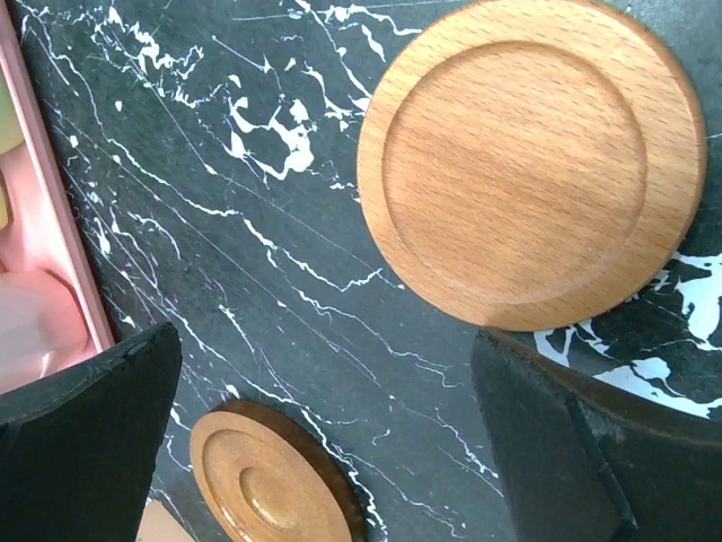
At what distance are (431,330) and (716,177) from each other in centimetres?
8.9

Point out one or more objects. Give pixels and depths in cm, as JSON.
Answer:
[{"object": "ringed coaster", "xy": [269, 480], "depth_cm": 24.4}, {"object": "light wood coaster", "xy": [531, 158], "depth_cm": 13.0}]

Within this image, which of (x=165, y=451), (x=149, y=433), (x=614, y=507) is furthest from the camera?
(x=165, y=451)

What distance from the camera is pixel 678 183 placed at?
4.45 inches

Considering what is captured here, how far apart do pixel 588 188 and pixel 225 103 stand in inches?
5.13

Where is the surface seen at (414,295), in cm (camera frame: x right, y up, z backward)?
(1.8, -0.8, -16.9)

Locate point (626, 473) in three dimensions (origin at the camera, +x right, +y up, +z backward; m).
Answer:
(0.040, -0.030, -0.075)

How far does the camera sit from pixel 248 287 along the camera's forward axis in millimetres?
212

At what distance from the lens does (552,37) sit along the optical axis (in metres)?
0.117

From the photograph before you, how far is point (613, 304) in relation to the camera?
0.130 meters

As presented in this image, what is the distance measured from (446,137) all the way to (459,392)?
8.8cm

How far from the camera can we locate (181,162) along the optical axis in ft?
0.679

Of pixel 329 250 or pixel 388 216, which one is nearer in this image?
pixel 388 216

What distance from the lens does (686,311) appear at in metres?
0.128

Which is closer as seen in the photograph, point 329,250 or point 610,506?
point 610,506

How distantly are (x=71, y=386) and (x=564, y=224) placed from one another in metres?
0.121

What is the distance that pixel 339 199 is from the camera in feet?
0.562

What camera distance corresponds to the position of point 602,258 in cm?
12.9
